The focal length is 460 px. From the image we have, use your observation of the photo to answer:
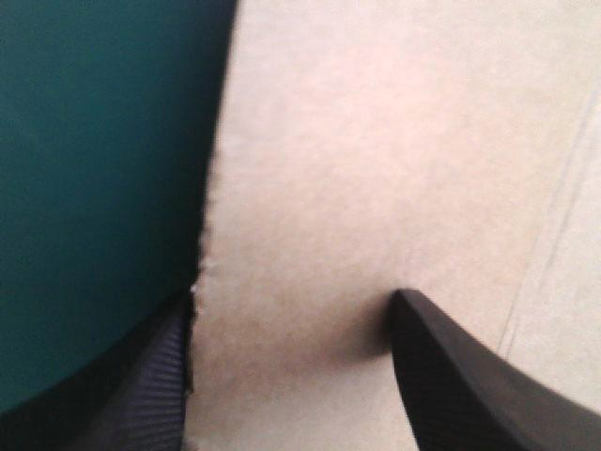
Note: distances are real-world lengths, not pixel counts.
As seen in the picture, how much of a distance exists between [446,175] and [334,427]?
2.99 inches

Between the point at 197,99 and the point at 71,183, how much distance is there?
4.1cm

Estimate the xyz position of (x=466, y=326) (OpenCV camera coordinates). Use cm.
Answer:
(4.9, 3.6, 13.5)

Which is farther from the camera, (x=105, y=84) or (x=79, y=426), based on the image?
(x=105, y=84)

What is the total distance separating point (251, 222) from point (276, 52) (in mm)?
37

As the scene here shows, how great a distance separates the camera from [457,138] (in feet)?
0.375

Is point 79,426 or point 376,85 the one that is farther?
point 376,85

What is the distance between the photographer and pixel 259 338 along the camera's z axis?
113 mm

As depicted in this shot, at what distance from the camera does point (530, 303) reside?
14.1cm

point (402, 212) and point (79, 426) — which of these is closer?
point (79, 426)

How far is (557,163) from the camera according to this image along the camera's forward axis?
0.127 meters

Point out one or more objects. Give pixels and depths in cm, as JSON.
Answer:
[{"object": "teal-green cover", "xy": [95, 141], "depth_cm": 12.3}, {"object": "box", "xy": [376, 141], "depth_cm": 10.8}]

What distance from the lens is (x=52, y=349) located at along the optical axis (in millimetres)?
141

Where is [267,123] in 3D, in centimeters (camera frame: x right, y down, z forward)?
(-0.6, -1.7, 9.9)

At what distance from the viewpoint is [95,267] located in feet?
0.440

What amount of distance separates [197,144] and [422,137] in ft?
0.193

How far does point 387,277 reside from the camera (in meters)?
0.120

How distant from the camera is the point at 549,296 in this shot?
14.3cm
